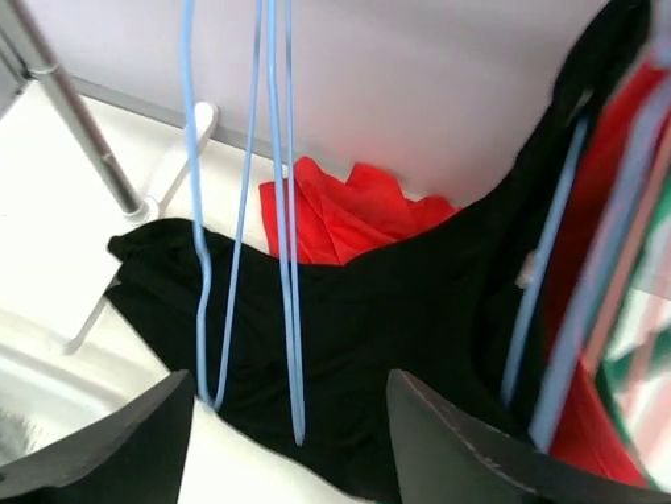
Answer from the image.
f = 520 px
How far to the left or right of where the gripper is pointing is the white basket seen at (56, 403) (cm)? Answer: 23.0 cm left
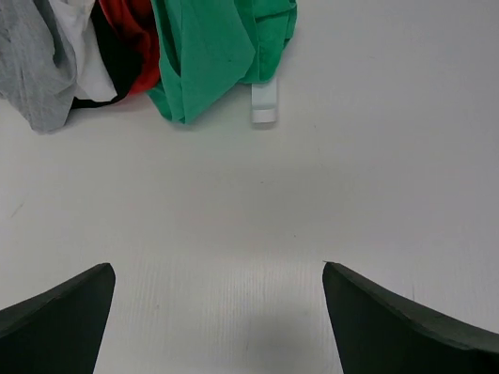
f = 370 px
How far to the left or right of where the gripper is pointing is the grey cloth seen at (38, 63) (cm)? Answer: 19.7 cm left
